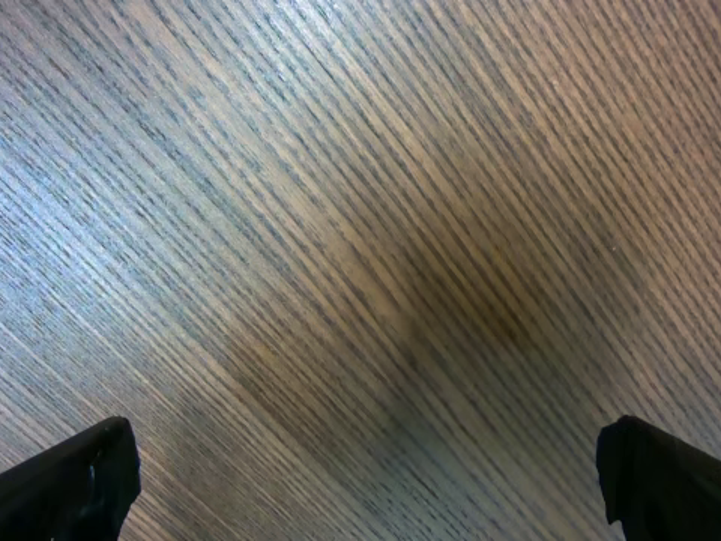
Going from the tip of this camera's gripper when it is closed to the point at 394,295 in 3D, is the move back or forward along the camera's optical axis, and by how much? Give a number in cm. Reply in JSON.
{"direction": "forward", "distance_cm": 2.0}

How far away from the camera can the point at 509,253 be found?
0.111 metres

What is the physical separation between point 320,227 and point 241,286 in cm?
2.4

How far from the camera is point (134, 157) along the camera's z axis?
0.112m

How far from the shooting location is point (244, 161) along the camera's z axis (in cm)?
11.1

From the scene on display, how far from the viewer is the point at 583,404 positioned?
11.8 cm

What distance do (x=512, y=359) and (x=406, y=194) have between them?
47 millimetres

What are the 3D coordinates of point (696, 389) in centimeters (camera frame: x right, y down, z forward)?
(8.3, 2.9, 11.6)

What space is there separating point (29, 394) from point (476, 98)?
132mm

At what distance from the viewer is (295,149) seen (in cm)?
11.0

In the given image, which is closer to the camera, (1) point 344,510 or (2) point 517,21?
(2) point 517,21

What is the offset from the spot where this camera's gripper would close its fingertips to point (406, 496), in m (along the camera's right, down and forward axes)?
(0.009, 0.025, 0.032)

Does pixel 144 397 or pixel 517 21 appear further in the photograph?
pixel 144 397

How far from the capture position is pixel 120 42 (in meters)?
0.107

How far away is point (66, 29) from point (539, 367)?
0.132 metres

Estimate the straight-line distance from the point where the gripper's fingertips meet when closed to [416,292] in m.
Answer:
0.036

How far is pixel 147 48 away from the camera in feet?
0.351

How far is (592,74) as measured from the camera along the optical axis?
0.102 meters

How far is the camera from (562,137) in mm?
105

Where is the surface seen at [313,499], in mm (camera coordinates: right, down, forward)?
(-12, 60, 129)

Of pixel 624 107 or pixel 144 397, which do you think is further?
pixel 144 397

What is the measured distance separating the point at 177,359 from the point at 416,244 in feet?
0.215

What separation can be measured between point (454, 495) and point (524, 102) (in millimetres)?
98

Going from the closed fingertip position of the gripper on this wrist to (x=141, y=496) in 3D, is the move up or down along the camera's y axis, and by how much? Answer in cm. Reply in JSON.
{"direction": "down", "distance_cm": 2.7}

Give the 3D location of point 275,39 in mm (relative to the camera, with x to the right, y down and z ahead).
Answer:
(-18, -49, 105)
